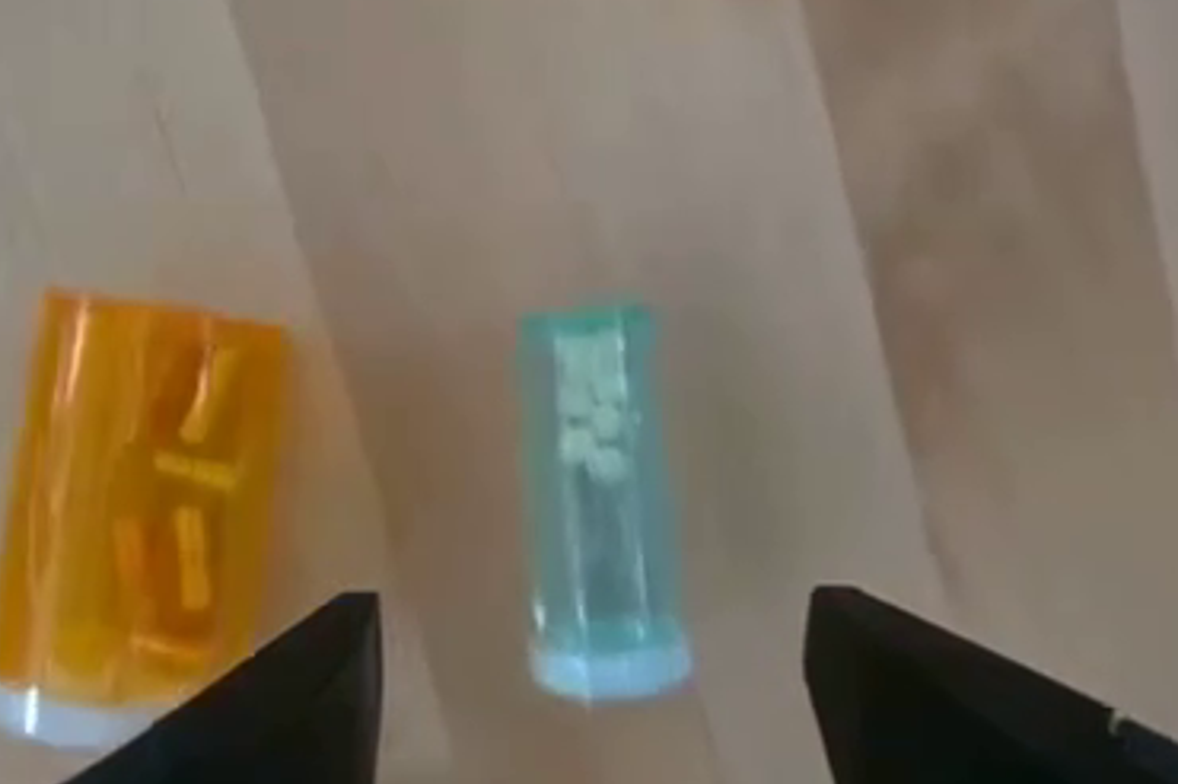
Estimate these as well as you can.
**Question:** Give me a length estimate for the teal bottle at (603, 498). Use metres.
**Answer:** 0.070 m

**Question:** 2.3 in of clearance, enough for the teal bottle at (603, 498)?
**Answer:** yes

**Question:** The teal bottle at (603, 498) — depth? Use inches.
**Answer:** 7.3 in

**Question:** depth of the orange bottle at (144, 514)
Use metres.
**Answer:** 0.163 m

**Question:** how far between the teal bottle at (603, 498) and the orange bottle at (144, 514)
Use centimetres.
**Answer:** 7.9 cm

